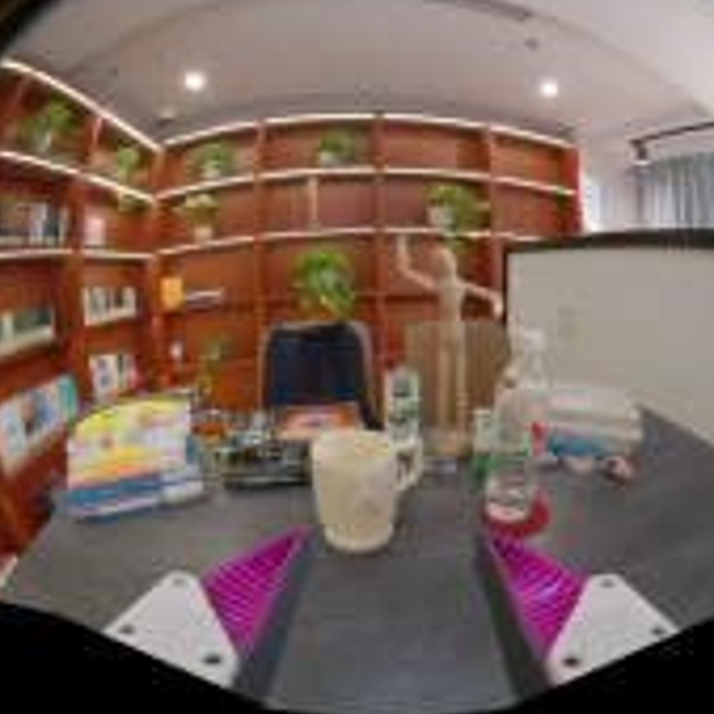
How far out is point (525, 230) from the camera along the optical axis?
251.4 cm

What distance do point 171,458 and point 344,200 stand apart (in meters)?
2.330

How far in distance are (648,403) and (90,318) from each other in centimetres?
262.5

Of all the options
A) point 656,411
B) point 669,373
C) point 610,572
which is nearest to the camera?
point 610,572

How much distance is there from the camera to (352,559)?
0.350 metres

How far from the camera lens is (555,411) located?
0.538 meters

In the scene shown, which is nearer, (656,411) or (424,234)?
(656,411)

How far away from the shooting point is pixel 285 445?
536mm

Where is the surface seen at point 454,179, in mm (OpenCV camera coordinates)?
(668, -1296, 2387)

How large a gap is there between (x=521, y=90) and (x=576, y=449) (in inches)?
99.29

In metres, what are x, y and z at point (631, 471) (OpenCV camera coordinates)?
(0.422, 0.169, 0.434)

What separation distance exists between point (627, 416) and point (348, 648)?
0.532 meters

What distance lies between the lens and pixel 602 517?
354 mm

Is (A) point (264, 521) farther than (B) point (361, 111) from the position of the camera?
No

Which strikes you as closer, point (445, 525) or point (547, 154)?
point (445, 525)

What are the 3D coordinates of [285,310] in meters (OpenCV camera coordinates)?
(-0.513, -0.335, 2.591)

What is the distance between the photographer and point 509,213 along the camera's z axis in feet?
8.152

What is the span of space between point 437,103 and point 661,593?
292.1 cm

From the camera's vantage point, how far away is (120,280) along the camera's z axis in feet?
7.257

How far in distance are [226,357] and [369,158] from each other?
1.784 meters

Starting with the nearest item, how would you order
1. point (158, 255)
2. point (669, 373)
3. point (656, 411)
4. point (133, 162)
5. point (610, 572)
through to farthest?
point (610, 572)
point (669, 373)
point (656, 411)
point (133, 162)
point (158, 255)

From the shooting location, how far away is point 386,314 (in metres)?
2.573

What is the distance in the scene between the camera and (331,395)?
3.706 feet
